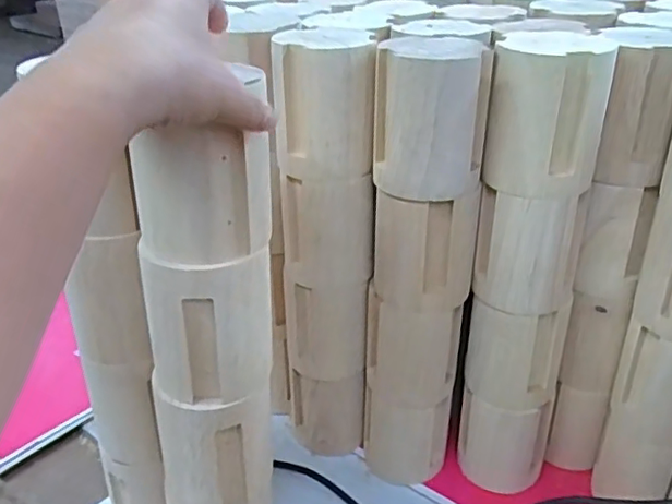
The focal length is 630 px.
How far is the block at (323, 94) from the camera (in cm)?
49.0
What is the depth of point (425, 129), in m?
0.42
